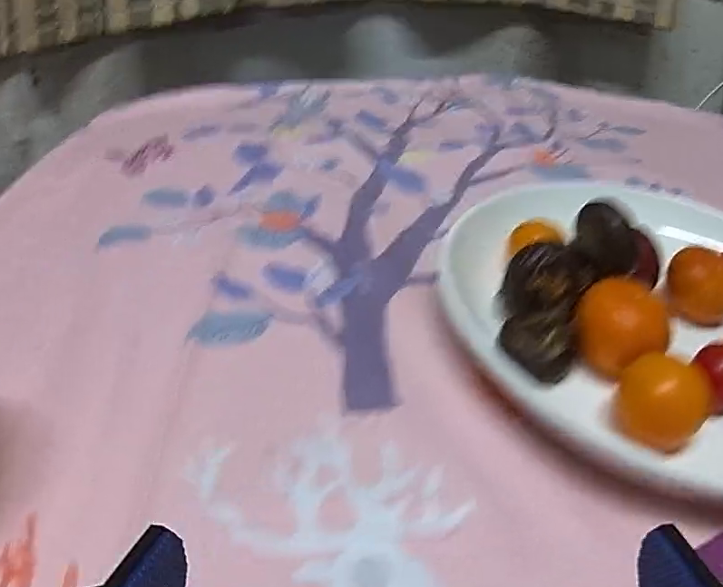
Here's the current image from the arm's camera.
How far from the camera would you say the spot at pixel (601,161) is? Approximately 460 millimeters
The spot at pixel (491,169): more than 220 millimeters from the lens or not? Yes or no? Yes
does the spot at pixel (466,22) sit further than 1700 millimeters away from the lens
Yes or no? No
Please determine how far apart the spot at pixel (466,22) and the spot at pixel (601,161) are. Approximately 661 millimeters
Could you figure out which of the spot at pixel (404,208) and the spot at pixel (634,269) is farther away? The spot at pixel (404,208)
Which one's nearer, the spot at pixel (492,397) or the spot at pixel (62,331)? The spot at pixel (492,397)
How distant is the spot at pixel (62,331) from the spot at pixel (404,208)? Approximately 231 millimeters
